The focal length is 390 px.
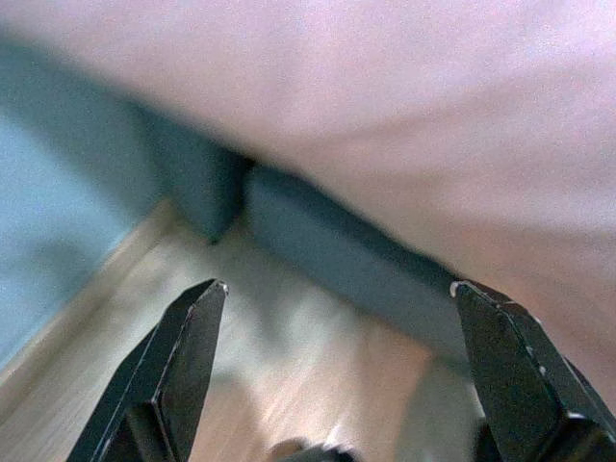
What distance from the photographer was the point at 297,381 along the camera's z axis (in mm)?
578

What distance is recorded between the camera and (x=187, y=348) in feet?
0.270

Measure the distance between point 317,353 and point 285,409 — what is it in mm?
91

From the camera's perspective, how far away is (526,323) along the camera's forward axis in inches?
3.27

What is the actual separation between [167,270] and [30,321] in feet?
0.632

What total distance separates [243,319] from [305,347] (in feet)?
0.349

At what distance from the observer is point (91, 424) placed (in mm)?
63

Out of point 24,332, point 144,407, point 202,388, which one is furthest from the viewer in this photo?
point 24,332

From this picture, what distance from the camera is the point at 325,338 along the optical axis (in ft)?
2.000

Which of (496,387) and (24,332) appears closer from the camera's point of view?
(496,387)

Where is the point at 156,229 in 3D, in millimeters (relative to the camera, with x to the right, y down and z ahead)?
(-250, -1, 627)

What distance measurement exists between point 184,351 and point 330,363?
0.546m

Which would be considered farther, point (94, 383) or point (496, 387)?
point (94, 383)

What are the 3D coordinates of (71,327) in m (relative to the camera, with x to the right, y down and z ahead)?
(-0.346, 0.140, 0.557)

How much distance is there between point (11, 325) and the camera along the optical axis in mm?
454

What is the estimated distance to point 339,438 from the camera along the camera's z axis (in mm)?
562

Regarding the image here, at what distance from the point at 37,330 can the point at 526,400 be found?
601 mm

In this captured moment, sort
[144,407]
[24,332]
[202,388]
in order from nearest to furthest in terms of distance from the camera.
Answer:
[144,407] < [202,388] < [24,332]

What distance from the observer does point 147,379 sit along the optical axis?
0.071m

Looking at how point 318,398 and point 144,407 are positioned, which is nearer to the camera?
point 144,407

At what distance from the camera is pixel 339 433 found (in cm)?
56.3

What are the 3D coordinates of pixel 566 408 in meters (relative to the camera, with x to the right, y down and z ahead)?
(0.042, 0.030, 0.065)

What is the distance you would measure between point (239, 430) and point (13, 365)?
308 mm
